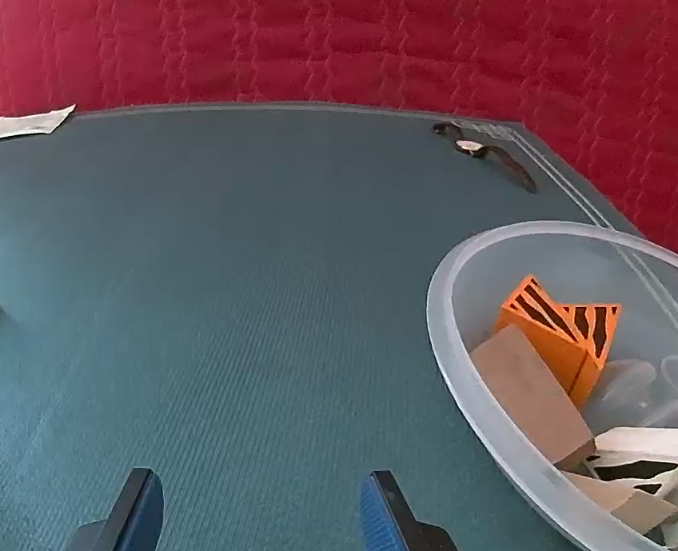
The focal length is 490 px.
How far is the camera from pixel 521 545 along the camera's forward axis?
0.136 metres

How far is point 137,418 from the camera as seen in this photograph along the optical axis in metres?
0.170

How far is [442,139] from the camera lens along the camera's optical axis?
1.722ft

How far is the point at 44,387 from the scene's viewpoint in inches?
6.97

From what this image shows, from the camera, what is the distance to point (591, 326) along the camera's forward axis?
0.631 feet

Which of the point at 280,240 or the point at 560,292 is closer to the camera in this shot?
the point at 560,292

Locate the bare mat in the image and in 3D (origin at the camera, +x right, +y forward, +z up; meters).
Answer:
[176,330], at (-0.075, 0.218, -0.025)

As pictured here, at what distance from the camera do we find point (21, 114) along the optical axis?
640 millimetres

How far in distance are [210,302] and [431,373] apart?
11.2 cm

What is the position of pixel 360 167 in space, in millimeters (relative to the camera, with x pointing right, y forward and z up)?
(20, 422, 94)

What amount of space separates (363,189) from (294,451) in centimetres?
25.6

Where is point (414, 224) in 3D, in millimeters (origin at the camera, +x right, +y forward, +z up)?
(52, 333, 35)

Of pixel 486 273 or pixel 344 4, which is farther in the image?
pixel 344 4

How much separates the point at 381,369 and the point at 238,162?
278 millimetres

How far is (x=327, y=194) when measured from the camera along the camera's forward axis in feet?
1.205

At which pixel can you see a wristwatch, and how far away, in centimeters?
(485,152), 47.6 centimeters

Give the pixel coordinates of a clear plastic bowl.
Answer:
(449,322)

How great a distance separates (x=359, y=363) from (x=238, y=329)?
0.190ft

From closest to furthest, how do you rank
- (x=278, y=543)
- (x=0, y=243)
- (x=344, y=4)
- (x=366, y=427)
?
1. (x=278, y=543)
2. (x=366, y=427)
3. (x=0, y=243)
4. (x=344, y=4)

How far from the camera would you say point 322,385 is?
7.68 inches
